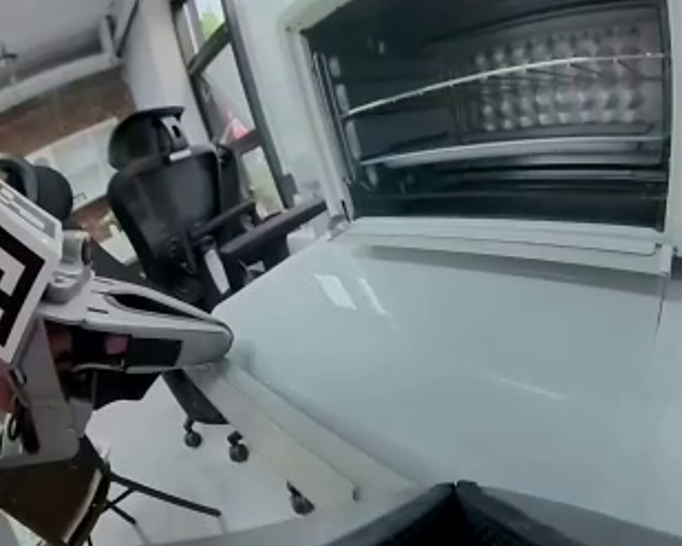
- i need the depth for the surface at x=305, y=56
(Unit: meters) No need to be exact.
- Roughly 0.33m.
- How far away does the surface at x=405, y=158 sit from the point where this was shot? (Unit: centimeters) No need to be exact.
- Roughly 33cm.
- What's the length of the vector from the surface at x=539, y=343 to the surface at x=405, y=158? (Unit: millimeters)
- Roughly 236mm.
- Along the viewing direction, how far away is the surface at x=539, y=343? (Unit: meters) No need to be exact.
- Roughly 0.17m.
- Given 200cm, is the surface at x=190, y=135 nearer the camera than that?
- No.
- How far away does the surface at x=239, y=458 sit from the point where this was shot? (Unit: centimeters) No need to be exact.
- Roughly 111cm.
